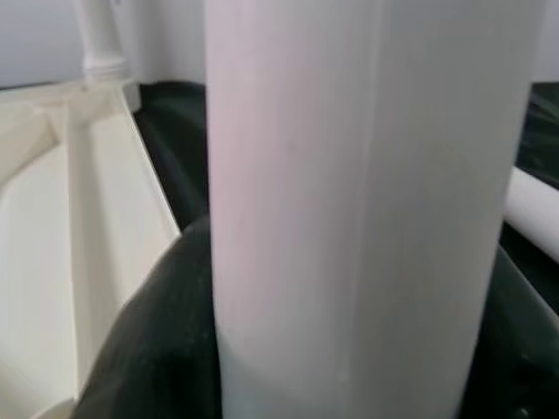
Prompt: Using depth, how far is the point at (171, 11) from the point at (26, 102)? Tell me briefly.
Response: Around 7.4 in.

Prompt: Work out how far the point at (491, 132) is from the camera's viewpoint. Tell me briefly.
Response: The point at (491, 132) sits about 2.3 in away.

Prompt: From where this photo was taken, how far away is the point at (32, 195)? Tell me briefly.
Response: The camera is 13.1 in from the point at (32, 195).

